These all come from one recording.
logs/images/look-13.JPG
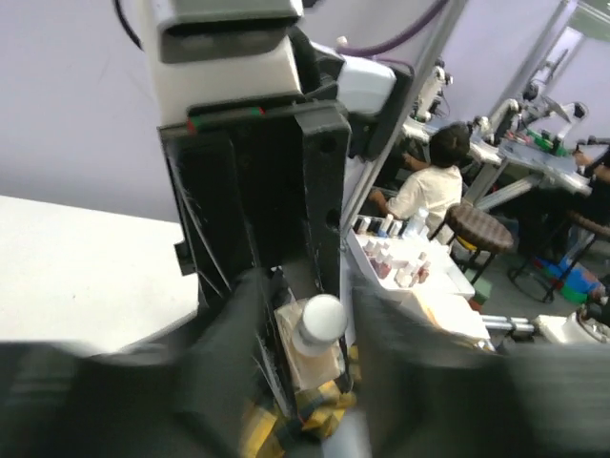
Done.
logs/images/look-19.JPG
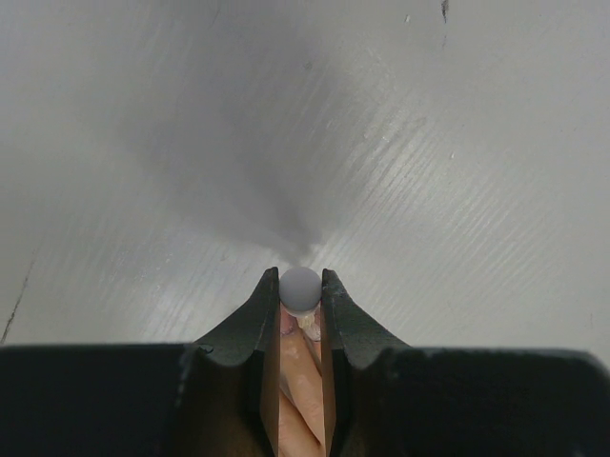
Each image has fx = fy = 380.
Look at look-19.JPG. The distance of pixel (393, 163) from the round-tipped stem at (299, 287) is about 62 mm.
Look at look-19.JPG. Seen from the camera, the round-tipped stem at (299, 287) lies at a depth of 129 mm.
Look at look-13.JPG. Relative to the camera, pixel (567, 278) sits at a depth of 2605 mm.
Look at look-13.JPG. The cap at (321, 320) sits 140 mm from the camera.
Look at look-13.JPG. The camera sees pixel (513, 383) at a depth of 35 mm.
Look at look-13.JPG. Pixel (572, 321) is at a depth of 748 mm.
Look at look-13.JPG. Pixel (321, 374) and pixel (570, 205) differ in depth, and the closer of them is pixel (321, 374).
